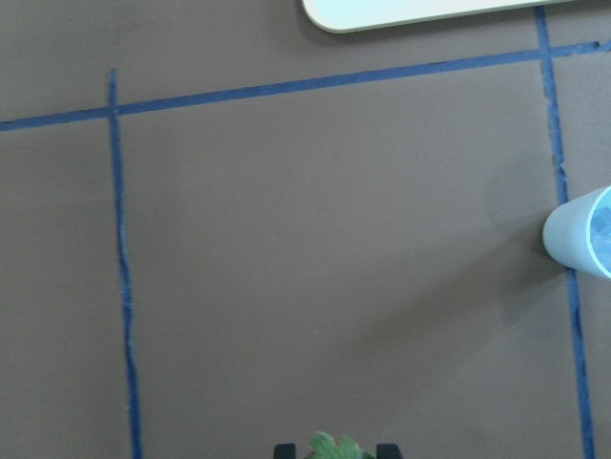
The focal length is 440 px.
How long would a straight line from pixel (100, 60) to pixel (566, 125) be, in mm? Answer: Around 432 millimetres
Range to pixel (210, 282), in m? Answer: Around 0.404 metres
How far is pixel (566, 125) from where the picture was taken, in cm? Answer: Around 39.8 centimetres
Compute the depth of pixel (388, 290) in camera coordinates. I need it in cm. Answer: Around 39.8 centimetres
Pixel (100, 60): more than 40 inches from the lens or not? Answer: No
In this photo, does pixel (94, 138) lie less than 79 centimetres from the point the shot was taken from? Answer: Yes
